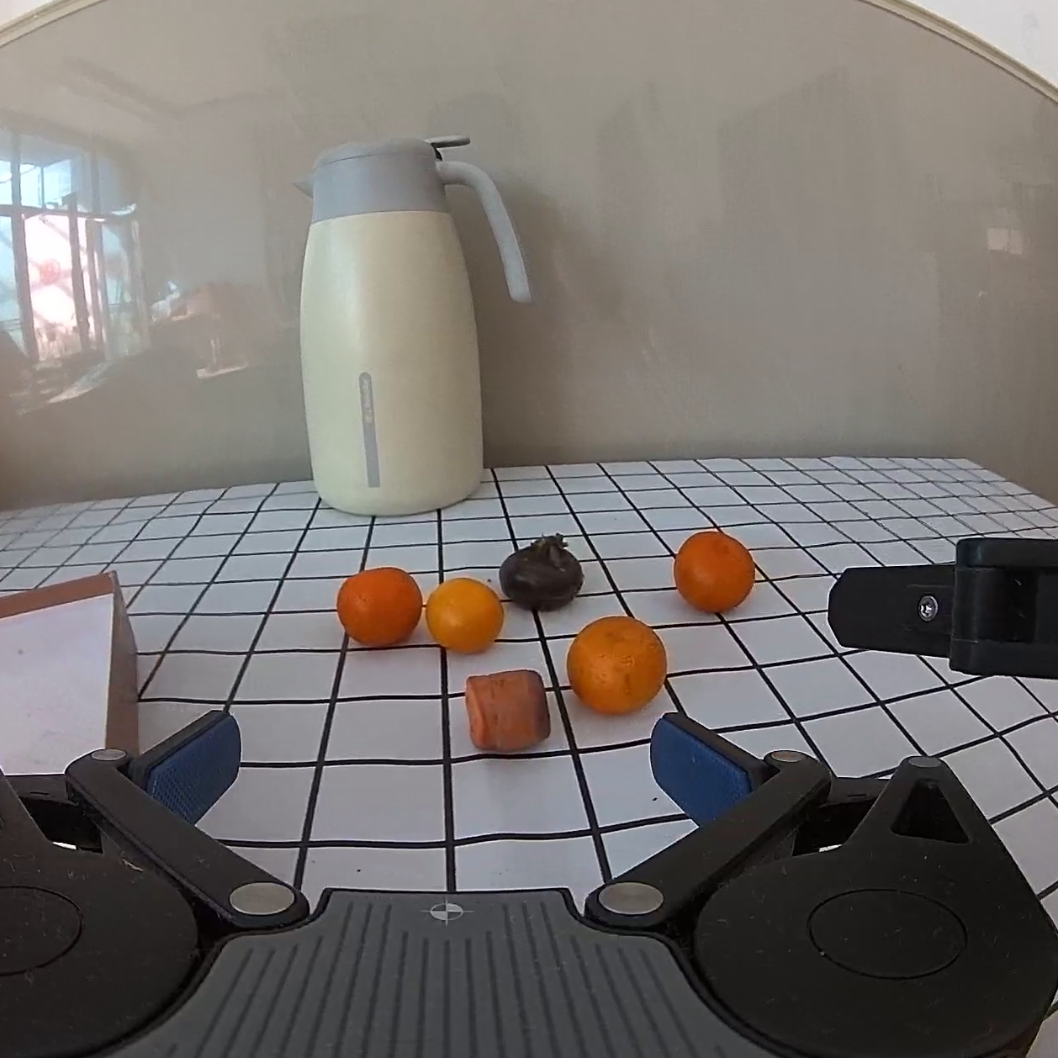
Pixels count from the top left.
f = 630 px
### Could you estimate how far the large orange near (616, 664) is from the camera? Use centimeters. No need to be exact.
23 cm

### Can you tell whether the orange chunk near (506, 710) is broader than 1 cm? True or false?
true

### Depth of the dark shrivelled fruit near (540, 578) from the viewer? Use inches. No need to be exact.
12 in

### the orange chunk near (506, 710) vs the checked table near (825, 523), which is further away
the checked table

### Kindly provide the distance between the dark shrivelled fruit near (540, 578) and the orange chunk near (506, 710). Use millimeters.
112 mm

